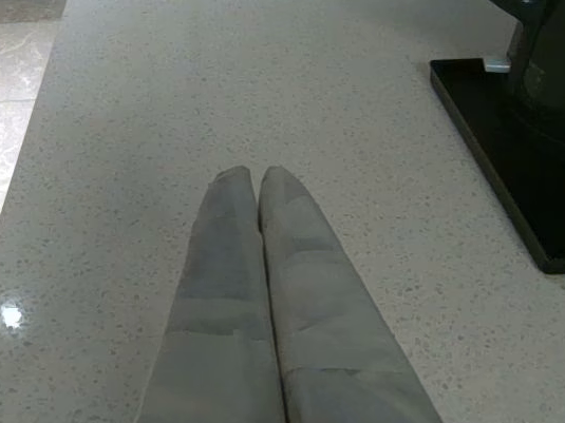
The 3D distance between the point at (140, 267) and the point at (129, 400) comes to 4.0 in.
Along the camera's viewing axis, the point at (154, 137) is 21.9 in out.
The Euclidean distance from the point at (154, 137) to the point at (159, 128) measures 0.5 in.
